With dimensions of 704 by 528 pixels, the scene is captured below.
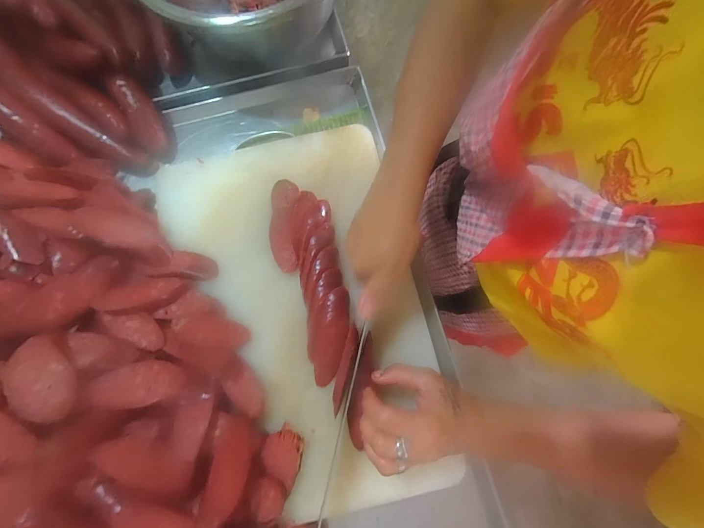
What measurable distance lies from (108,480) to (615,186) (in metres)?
0.419

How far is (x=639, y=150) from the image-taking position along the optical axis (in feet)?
0.509

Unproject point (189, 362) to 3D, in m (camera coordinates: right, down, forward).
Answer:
(-0.170, 0.103, 0.327)

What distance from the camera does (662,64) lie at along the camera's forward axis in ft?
0.473

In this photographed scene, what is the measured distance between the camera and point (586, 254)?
0.186 meters

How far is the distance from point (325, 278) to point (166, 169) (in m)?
0.280

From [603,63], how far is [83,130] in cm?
54.4

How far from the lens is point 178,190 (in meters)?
0.409

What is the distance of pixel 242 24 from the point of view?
0.356m

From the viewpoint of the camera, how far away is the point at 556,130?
0.635 feet

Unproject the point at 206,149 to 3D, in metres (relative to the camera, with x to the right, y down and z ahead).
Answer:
(-0.213, -0.168, 0.457)

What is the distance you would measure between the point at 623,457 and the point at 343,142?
0.436 metres

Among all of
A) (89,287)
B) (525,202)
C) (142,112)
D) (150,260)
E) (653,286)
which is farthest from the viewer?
(142,112)

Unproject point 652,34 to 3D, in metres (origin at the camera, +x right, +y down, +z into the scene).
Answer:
(0.139, -0.106, 0.145)

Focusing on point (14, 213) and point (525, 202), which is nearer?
point (525, 202)

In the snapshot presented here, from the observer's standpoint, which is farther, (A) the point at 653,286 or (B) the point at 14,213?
(B) the point at 14,213

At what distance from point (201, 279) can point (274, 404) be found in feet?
0.555

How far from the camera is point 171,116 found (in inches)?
17.81

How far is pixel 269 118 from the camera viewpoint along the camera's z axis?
463 millimetres

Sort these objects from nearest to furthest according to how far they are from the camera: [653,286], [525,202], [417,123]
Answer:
[653,286] → [525,202] → [417,123]

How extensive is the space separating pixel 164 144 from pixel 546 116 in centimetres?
45.0

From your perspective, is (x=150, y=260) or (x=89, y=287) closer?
(x=89, y=287)

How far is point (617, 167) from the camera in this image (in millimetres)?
168
